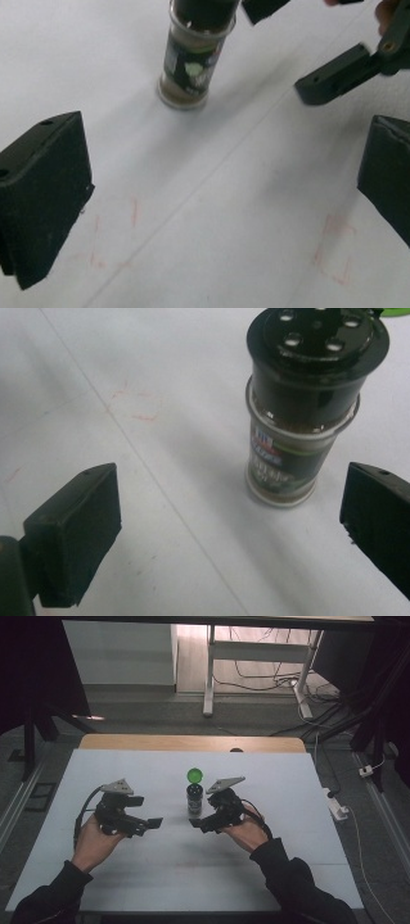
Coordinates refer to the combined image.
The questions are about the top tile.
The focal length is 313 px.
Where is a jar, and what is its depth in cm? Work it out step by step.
Position in the image: (193, 59)
Opposite edges: (168, 33), (221, 50)
Span in the image = √((221 − 168)² + (50 − 33)²) = 56 px
Real span ≈ 3.5 cm
Distance from the camera = focal length × real span / span in the image = 313 × 3.5 / 56 = 19.6 cm
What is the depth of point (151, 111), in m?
0.24
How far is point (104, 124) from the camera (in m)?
0.23
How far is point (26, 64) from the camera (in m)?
0.24
